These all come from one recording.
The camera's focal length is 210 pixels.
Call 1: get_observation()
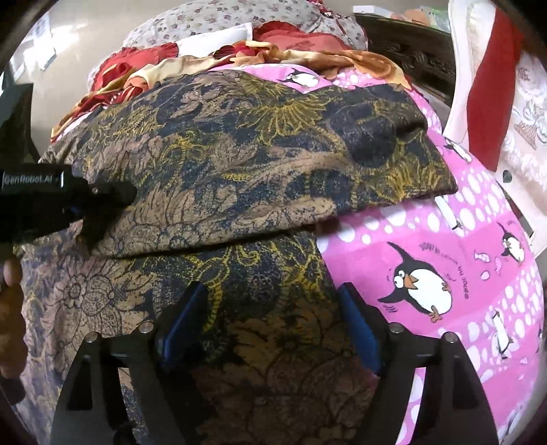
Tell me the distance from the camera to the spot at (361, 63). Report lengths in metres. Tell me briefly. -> Depth: 0.314 metres.
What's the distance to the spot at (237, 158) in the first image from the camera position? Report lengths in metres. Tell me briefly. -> Looks like 0.138 metres.
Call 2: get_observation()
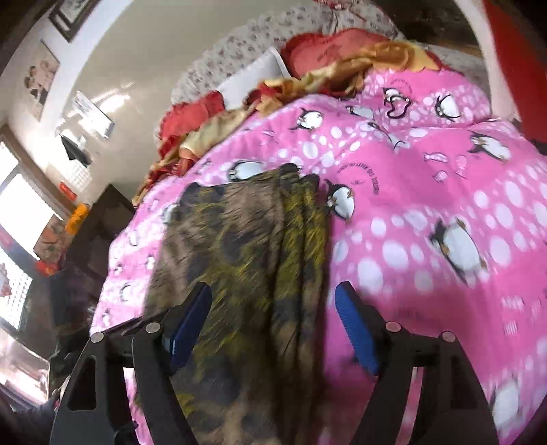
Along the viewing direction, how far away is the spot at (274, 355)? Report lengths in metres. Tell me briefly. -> It's roughly 0.121 metres from the lens.
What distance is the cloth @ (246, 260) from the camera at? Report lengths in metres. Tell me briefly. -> Roughly 0.162 metres.
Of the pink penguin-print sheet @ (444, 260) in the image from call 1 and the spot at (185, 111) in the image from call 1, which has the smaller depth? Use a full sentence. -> The pink penguin-print sheet @ (444, 260) in the image from call 1 sits closer.
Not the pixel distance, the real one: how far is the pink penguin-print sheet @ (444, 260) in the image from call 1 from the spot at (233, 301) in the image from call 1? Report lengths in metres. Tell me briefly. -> Roughly 0.143 metres in a straight line.
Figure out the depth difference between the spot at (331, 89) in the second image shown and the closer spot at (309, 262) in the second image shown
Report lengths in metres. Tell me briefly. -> 0.207 metres.
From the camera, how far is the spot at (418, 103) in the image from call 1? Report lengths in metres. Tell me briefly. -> Roughly 0.296 metres.
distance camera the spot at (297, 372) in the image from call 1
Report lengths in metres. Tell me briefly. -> That's 0.082 metres.
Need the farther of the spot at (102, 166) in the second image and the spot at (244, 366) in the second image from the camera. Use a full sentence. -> The spot at (102, 166) in the second image is the more distant one.
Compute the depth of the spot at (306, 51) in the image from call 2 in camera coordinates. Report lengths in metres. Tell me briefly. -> Around 0.585 metres.
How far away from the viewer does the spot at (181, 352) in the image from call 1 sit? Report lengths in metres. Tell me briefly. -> Maybe 0.067 metres.
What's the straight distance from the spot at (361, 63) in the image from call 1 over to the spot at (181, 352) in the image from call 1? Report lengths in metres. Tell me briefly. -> Looks like 0.518 metres.
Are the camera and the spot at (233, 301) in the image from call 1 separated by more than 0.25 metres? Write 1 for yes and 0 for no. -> 0
